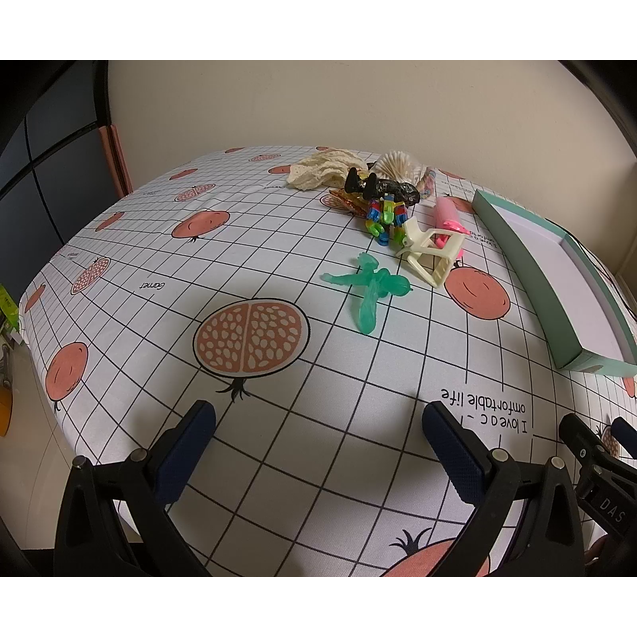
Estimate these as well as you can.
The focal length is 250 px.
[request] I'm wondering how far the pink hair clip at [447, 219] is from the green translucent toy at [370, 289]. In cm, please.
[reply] Approx. 12.6 cm.
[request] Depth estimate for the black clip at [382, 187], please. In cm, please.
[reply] Approx. 18.8 cm.
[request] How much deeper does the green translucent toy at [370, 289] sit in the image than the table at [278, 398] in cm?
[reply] Approx. 3.4 cm.
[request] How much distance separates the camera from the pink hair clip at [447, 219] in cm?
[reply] Approx. 19.0 cm.
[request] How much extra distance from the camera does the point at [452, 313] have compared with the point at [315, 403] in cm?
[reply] Approx. 3.6 cm.
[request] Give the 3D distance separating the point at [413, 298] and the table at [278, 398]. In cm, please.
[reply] Approx. 11.2 cm.
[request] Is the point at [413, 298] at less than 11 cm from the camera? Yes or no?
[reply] No.
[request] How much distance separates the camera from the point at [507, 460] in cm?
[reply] Approx. 5.4 cm.
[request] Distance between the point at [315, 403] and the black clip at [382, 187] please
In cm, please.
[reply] Approx. 19.0 cm.
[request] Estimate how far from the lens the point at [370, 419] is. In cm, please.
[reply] Approx. 11.2 cm.
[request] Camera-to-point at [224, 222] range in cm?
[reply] Approx. 23.2 cm.
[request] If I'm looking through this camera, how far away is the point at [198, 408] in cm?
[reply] Approx. 9.3 cm.
